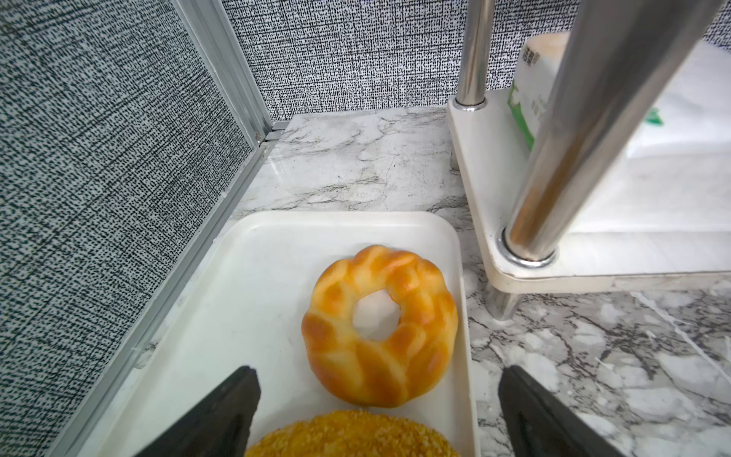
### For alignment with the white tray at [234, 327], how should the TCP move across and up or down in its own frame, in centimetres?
10.8 cm left / 6.4 cm down

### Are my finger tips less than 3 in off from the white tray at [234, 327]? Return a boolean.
false

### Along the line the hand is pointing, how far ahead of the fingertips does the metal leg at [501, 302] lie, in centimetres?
6.6 cm

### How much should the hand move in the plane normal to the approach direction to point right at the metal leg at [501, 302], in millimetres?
83 mm right / 24 mm down

